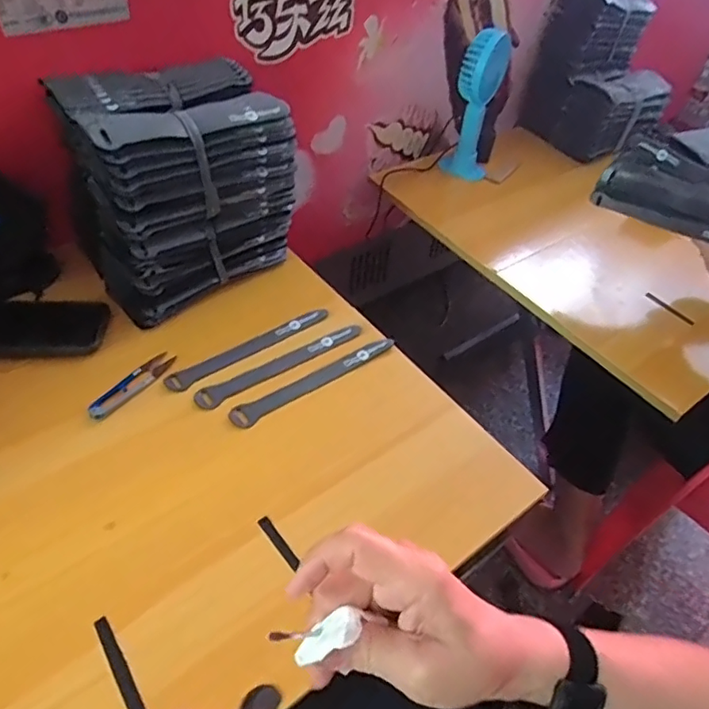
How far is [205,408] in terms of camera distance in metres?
0.555

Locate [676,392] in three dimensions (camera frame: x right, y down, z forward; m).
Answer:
(0.448, 0.052, 0.780)

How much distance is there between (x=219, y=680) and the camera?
1.322ft

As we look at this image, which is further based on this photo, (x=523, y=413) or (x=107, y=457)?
(x=523, y=413)

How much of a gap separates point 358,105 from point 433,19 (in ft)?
0.533

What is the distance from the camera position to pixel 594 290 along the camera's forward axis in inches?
31.59

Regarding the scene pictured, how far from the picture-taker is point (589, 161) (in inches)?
40.17

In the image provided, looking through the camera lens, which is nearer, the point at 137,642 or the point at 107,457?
the point at 137,642

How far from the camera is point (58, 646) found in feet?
1.330

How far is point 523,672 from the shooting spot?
11.62 inches

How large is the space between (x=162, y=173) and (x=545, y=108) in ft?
2.697

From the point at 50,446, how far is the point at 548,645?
1.430 ft

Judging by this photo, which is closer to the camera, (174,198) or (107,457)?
(107,457)

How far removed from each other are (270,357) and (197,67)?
327 mm

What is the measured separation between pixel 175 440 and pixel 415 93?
2.324 feet

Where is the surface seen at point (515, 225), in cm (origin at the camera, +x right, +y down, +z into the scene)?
(29.3, -23.4, 102.0)

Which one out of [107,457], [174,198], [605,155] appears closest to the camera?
[107,457]

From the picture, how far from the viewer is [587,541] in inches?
39.27

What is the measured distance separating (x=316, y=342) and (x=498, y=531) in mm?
273

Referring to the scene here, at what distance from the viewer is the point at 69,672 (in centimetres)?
39.7

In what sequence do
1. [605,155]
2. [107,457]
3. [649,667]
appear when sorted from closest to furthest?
[649,667]
[107,457]
[605,155]

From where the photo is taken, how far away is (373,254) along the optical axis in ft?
4.298

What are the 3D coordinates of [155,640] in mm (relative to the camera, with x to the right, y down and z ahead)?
(-147, 211, 415)
